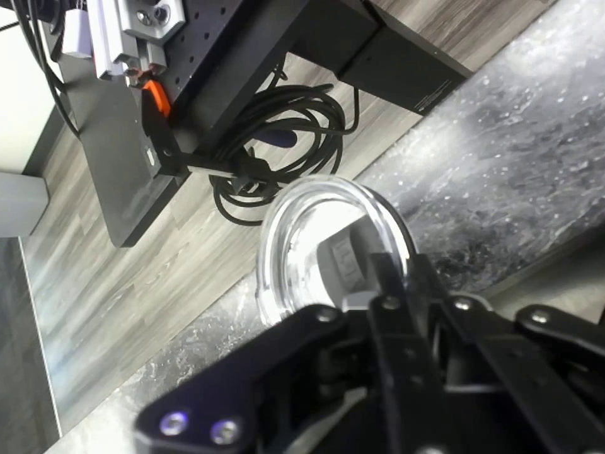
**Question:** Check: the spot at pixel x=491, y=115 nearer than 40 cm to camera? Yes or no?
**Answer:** yes

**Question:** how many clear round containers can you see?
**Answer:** just one

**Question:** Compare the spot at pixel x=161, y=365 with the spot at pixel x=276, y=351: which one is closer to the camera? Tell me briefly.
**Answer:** The spot at pixel x=276, y=351 sits closer.

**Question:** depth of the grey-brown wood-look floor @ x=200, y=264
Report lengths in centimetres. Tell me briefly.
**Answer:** I'd say 170.4 cm.

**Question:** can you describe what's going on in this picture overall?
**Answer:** a black gripper is holding or hovering right at a clear, round container over a grey marbled surface. behind it there's a wood-look floor with a coiled black cable and some black metal equipment. the view is tilted, so everything runs diagonally.

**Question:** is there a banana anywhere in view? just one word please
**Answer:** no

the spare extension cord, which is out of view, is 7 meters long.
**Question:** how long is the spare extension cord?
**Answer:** 7 meters

